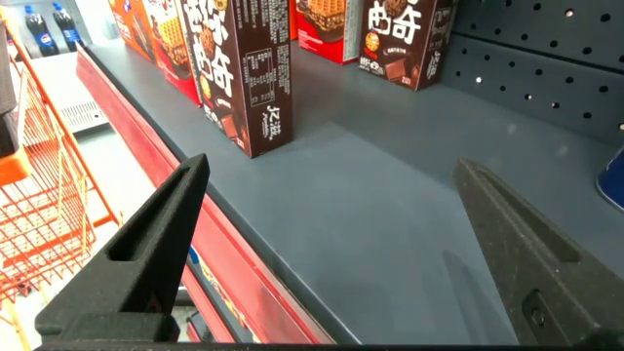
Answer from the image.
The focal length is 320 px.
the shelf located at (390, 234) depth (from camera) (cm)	21
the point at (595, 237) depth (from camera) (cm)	21
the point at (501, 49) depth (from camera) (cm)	32
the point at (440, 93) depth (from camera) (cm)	36
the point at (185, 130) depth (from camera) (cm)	30
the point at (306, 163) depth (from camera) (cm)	27
